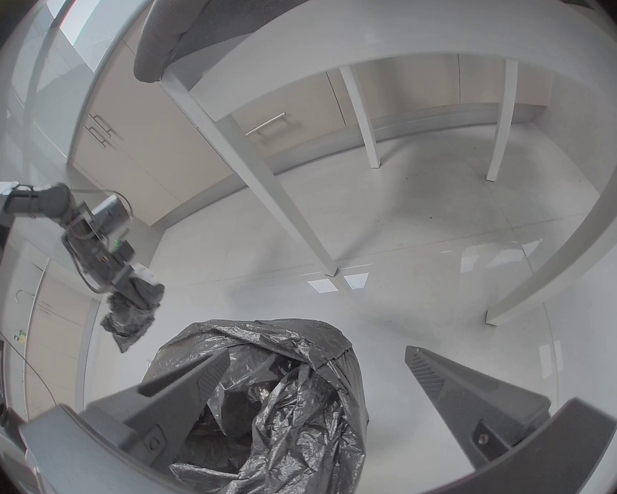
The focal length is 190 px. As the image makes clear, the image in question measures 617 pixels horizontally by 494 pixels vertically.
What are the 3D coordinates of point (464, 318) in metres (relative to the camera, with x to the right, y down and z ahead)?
(0.272, 0.121, 0.249)

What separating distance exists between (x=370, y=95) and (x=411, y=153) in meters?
0.217

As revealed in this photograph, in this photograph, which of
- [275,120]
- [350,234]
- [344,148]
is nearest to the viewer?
[350,234]

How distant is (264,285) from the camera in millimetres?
475

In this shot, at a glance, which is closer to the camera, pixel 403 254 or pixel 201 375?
pixel 201 375

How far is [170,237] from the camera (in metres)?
0.973

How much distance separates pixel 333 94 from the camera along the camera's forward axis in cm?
44.8

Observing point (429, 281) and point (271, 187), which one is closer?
point (271, 187)

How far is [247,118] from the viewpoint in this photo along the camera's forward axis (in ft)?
1.690

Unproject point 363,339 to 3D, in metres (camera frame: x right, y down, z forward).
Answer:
(0.101, 0.169, 0.308)

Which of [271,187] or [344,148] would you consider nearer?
[271,187]

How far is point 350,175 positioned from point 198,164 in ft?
1.923

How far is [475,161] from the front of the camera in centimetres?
39.1

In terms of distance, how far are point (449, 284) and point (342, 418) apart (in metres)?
0.321

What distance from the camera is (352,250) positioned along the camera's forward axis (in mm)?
417

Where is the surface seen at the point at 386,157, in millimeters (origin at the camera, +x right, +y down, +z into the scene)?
(249, -291, 539)

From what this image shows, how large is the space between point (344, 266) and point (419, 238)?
0.176m

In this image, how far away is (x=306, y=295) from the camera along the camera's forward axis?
1.336 feet

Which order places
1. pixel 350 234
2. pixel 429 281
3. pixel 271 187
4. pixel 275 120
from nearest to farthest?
1. pixel 271 187
2. pixel 429 281
3. pixel 350 234
4. pixel 275 120

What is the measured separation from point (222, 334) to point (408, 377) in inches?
11.76

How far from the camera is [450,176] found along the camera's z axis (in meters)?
0.405

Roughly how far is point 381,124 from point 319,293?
1.904ft

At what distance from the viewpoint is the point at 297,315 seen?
0.391m
